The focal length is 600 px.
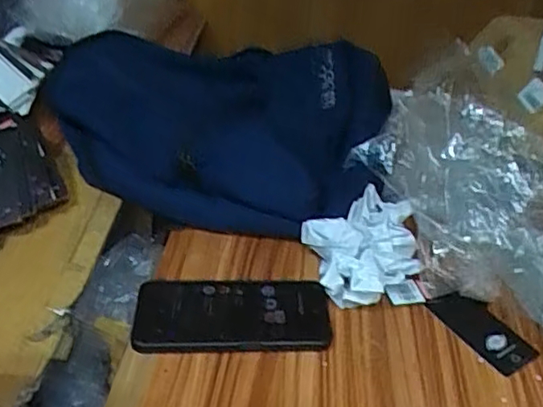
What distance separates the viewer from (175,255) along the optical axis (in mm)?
626

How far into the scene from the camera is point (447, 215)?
58.8 cm

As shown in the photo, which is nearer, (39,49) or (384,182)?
(384,182)

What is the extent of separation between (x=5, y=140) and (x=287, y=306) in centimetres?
35.3

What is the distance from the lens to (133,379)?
19.16 inches

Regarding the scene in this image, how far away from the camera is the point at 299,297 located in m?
0.56

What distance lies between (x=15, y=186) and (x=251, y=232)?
0.24m

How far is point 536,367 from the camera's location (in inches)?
20.46

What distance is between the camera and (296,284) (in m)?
0.58

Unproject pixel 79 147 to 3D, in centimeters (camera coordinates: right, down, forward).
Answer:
(-23.1, -6.7, 73.6)

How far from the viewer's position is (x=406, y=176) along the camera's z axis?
609 mm

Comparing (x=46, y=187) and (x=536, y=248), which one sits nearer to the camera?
(x=536, y=248)

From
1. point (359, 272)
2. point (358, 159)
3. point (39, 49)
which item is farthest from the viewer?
point (39, 49)

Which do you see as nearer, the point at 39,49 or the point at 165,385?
the point at 165,385

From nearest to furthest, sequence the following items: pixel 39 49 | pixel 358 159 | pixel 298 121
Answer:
pixel 358 159 → pixel 298 121 → pixel 39 49

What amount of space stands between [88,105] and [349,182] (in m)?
0.34

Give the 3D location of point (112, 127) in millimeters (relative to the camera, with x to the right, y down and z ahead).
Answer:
(-184, -88, 706)

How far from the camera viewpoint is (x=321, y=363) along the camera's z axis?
0.51 meters

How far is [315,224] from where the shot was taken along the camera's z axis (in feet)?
1.94

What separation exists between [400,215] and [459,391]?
0.648 ft

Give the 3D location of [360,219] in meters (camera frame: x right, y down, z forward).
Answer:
(0.089, 0.016, 0.598)

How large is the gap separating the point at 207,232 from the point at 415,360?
253 millimetres
